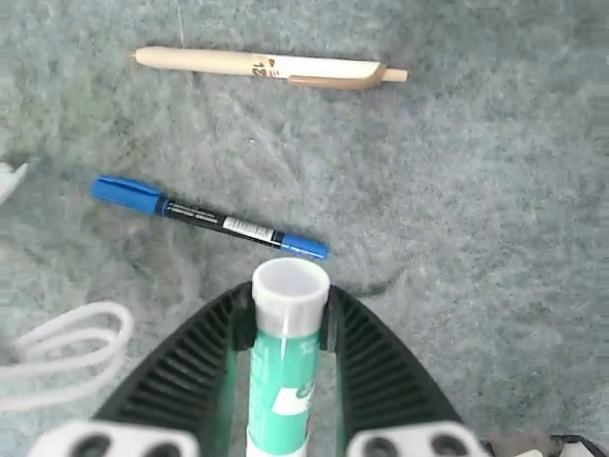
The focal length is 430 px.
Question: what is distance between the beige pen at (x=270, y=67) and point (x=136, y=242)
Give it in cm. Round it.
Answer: 14 cm

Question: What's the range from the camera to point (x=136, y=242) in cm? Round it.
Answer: 27 cm

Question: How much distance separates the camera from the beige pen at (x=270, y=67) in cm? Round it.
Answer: 22 cm

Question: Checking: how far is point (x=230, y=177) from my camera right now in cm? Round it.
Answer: 25 cm

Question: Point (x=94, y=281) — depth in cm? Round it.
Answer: 28 cm

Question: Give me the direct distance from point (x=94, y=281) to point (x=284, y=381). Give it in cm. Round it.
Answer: 20 cm

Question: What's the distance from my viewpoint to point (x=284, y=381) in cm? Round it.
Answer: 13 cm

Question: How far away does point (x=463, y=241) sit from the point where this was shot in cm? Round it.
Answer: 23 cm

